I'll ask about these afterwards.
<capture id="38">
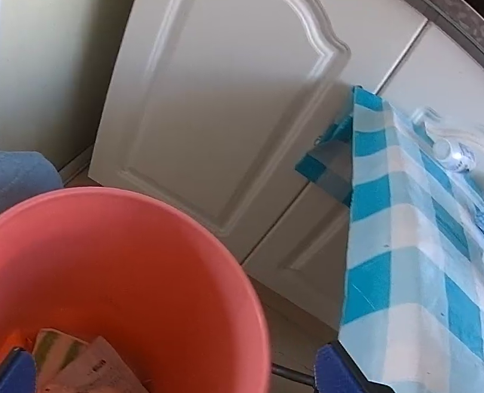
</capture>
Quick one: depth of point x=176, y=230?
Approximately 27.4cm.
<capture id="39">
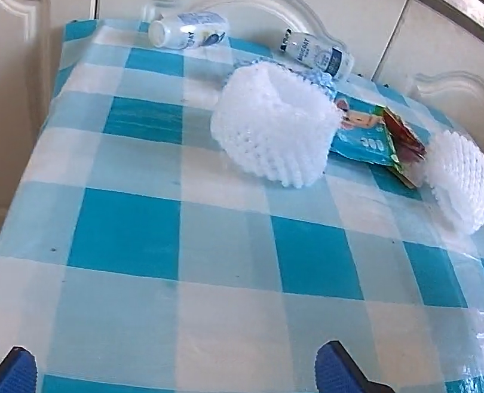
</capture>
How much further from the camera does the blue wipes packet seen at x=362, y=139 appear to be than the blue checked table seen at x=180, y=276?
It's 14.0cm deeper.
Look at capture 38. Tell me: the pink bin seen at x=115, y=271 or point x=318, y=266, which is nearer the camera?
Looks like the pink bin seen at x=115, y=271.
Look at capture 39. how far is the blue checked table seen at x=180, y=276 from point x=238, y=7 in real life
My estimate is 39.3cm.
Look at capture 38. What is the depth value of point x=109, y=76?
That's 78.0cm.
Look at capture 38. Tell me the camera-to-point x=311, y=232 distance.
Roughly 69.8cm from the viewpoint.
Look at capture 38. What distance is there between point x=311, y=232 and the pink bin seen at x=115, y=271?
The distance is about 46.2cm.
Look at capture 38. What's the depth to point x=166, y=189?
Point x=166, y=189 sits about 74.4cm away.
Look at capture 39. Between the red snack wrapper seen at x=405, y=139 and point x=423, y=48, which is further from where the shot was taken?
Point x=423, y=48, it's more distant.
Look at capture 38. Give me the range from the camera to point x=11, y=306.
The camera is 26.2cm from point x=11, y=306.
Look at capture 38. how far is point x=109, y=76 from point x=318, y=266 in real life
About 62.5cm, straight-line.
